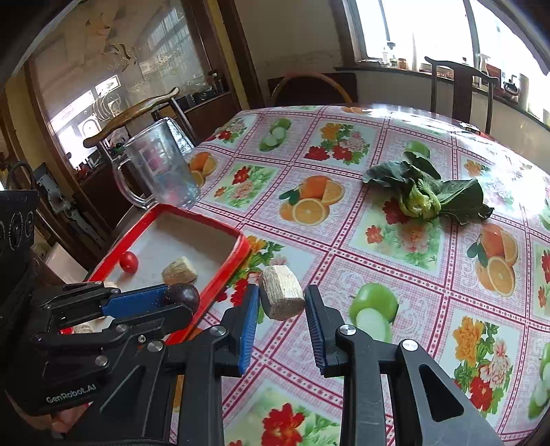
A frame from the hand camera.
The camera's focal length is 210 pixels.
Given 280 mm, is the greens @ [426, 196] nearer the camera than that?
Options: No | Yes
Yes
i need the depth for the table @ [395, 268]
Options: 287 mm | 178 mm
178 mm
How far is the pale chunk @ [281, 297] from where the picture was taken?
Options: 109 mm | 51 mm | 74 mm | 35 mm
109 mm
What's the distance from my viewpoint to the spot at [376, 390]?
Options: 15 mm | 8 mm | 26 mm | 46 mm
46 mm
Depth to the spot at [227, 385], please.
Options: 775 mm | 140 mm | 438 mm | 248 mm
140 mm
